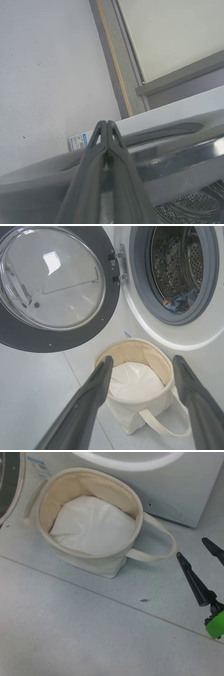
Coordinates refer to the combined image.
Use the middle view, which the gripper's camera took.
Q1. Compute the depth of the point at (24, 331) in camera coordinates. Answer in centimeters. Reply in plain English.
A1. Looks like 50.6 cm.

Q2. Which of these is closer to the viewer: the point at (31, 282) or the point at (131, 404)? Reply in plain English.
A2. The point at (131, 404), I think.

Q3. Quick one: depth of the point at (148, 430)? Answer in centimeters. Reply in plain English.
A3. The point at (148, 430) sits about 51.5 cm away.

